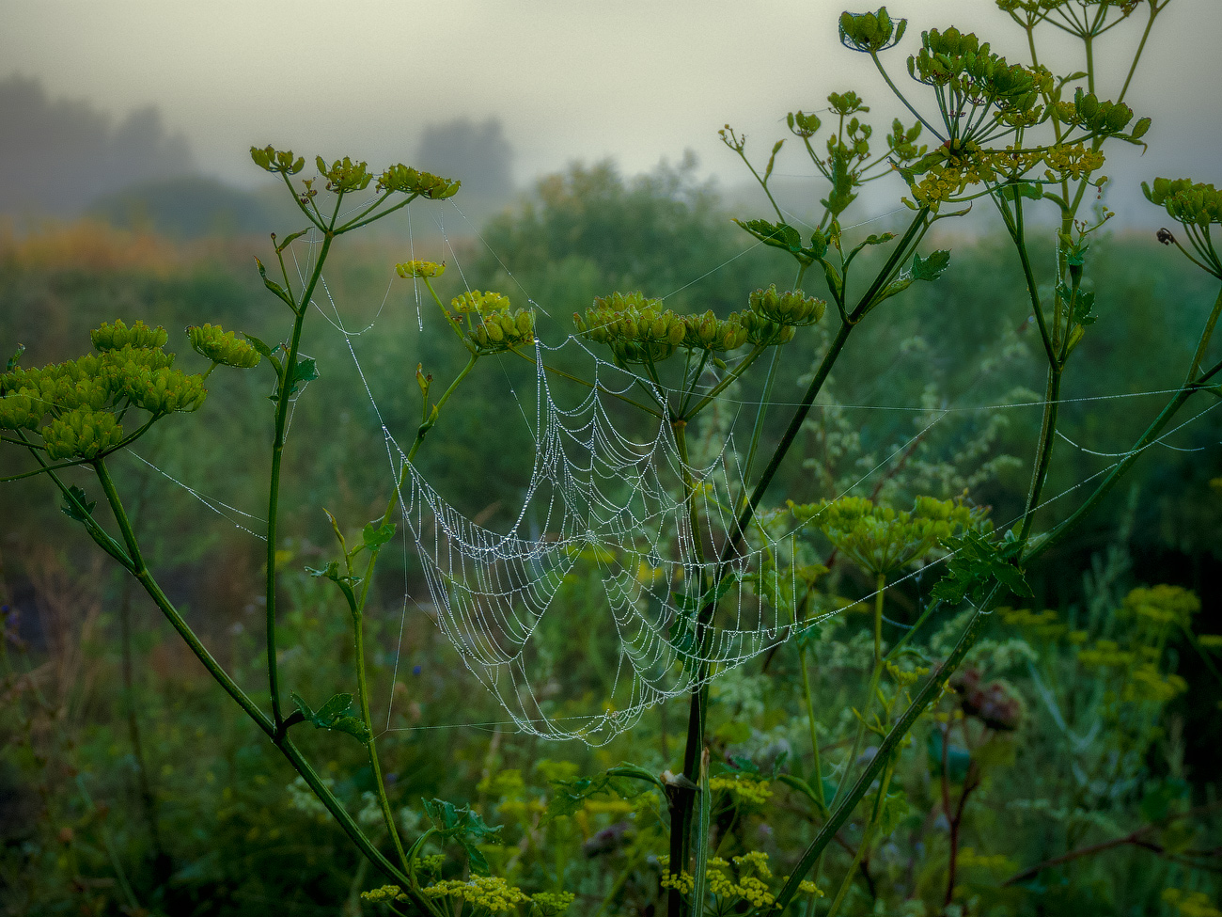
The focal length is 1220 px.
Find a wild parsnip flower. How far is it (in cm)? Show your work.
Position in the image: (82, 434)
Edges: (43, 441), (122, 427)
Apparent span = sqrt((122 - 43)^2 + (441 - 427)^2) = 80 px
Actual span ≈ 2.4 cm
Distance = focal length * actual span / apparent span = 1220 * 2.4 / 80 = 36.6 cm
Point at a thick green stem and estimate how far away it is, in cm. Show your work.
Position in the image: (276, 467)
Edges: (276, 728), (328, 232)
Apparent span = sqrt((328 - 276)^2 + (728 - 232)^2) = 499 px
Actual span ≈ 15.3 cm
Distance = focal length * actual span / apparent span = 1220 * 15.3 / 499 = 37.4 cm
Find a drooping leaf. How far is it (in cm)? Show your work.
Position in the image: (598, 786)
Edges: (548, 803), (651, 773)
Apparent span = sqrt((651 - 548)^2 + (803 - 773)^2) = 107 px
Actual span ≈ 3.7 cm
Distance = focal length * actual span / apparent span = 1220 * 3.7 / 107 = 42.2 cm
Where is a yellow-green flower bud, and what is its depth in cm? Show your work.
Position in the image: (416, 182)
Edges: (379, 176), (457, 190)
Apparent span = sqrt((457 - 379)^2 + (190 - 176)^2) = 79 px
Actual span ≈ 2.6 cm
Distance = focal length * actual span / apparent span = 1220 * 2.6 / 79 = 40.2 cm
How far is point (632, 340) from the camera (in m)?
0.416
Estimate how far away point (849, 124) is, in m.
0.418
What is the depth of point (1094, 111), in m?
0.395
